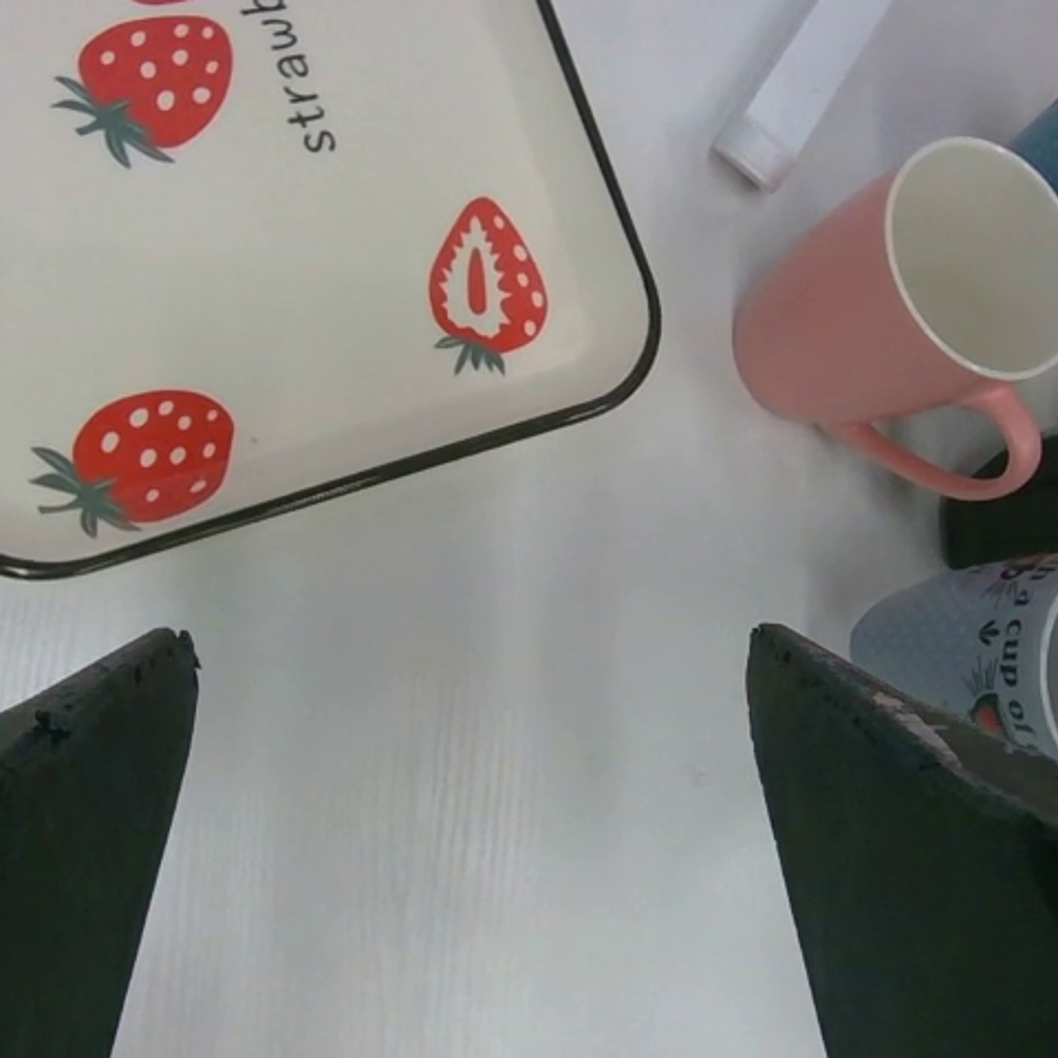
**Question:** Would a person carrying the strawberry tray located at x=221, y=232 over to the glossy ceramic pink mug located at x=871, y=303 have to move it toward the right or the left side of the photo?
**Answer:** right

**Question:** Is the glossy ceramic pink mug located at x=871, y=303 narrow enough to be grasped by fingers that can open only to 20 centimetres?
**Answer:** yes

